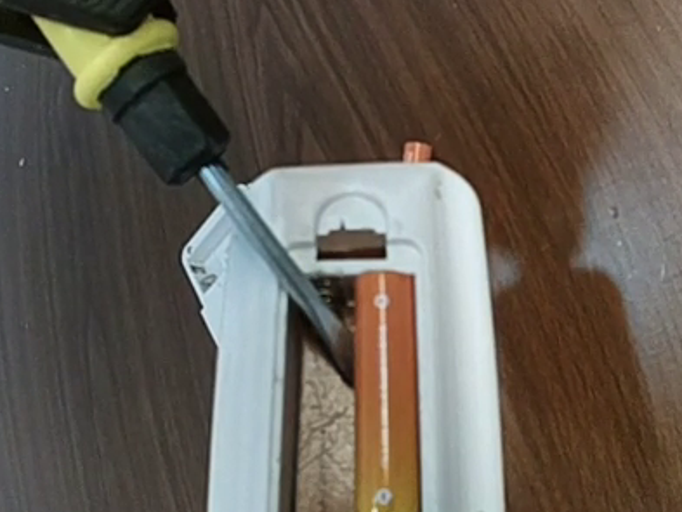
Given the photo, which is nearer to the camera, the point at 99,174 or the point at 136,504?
the point at 136,504

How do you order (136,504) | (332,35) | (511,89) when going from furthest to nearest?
(136,504)
(332,35)
(511,89)

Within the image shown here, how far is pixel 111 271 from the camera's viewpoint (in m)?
0.331

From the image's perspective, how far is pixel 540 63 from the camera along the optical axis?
0.198m

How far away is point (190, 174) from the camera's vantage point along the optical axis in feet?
0.285

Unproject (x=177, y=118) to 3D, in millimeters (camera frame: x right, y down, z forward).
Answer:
(-24, -21, 83)

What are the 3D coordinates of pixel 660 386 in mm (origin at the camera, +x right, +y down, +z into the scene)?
(100, 40, 162)

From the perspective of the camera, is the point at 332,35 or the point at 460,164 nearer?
the point at 460,164

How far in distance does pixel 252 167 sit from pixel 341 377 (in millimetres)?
193

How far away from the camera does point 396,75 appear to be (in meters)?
0.234

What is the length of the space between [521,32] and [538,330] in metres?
0.111

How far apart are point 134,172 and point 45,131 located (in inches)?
5.82

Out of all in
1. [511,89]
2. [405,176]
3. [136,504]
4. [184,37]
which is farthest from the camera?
[184,37]

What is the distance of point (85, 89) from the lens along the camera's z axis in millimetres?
81

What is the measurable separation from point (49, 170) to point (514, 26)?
345mm

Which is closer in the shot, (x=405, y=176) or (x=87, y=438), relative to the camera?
(x=405, y=176)

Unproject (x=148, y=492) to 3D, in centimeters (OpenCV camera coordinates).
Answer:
(-10.7, 12.9, 29.2)

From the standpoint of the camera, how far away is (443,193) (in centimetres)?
10.4

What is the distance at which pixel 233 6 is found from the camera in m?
0.300

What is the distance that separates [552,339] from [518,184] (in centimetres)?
5.5

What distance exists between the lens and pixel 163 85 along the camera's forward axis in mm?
83

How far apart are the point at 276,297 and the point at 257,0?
244mm

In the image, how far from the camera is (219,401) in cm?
9.1
